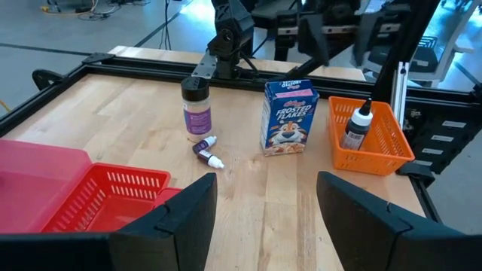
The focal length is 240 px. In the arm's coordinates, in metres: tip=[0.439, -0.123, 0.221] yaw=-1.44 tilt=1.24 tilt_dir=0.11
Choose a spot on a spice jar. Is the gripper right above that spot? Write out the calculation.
Spice jar: at (196, 107)
Spot straight below the gripper: below the picture
Error right in the picture ≈ -0.076 m
Error up in the picture ≈ 0.267 m
Picture right, in the arm's axes = (cos(yaw), sin(yaw)) = (cos(-1.44), sin(-1.44)) = (0.130, -0.991)
Picture up, in the arm's axes = (-sin(yaw), cos(yaw)) = (0.991, 0.130)
Move = error right × picture right + error up × picture up = -0.076 × (0.130, -0.991) + 0.267 × (0.991, 0.130) = (0.255, 0.110) m
New position = tip + move = (0.439, -0.123) + (0.255, 0.110) = (0.694, -0.013) m
Distance to move = √(0.255² + 0.110²) = 0.278 m
Lined up (within 0.02 m)? 0.278 ≥ 0.02, so no
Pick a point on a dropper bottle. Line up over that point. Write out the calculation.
Dropper bottle: at (355, 128)
Spot straight below the gripper: below the picture
Error right in the picture ≈ 0.172 m
Error up in the picture ≈ 0.227 m
Picture right, in the arm's axes = (cos(yaw), sin(yaw)) = (cos(-1.44), sin(-1.44)) = (0.130, -0.991)
Picture up, in the arm's axes = (-sin(yaw), cos(yaw)) = (0.991, 0.130)
Move = error right × picture right + error up × picture up = 0.172 × (0.130, -0.991) + 0.227 × (0.991, 0.130) = (0.247, -0.141) m
New position = tip + move = (0.439, -0.123) + (0.247, -0.141) = (0.686, -0.264) m
Distance to move = √(0.247² + (-0.141)²) = 0.284 m
Lined up to begin with (within 0.02 m)? 0.284 ≥ 0.02, so no
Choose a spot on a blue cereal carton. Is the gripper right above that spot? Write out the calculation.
Blue cereal carton: at (288, 116)
Spot straight below the gripper: below the picture
Error right in the picture ≈ 0.068 m
Error up in the picture ≈ 0.239 m
Picture right, in the arm's axes = (cos(yaw), sin(yaw)) = (cos(-1.44), sin(-1.44)) = (0.130, -0.991)
Picture up, in the arm's axes = (-sin(yaw), cos(yaw)) = (0.991, 0.130)
Move = error right × picture right + error up × picture up = 0.068 × (0.130, -0.991) + 0.239 × (0.991, 0.130) = (0.246, -0.036) m
New position = tip + move = (0.439, -0.123) + (0.246, -0.036) = (0.685, -0.159) m
Distance to move = √(0.246² + (-0.036)²) = 0.249 m
Lined up (within 0.02 m)? 0.249 ≥ 0.02, so no
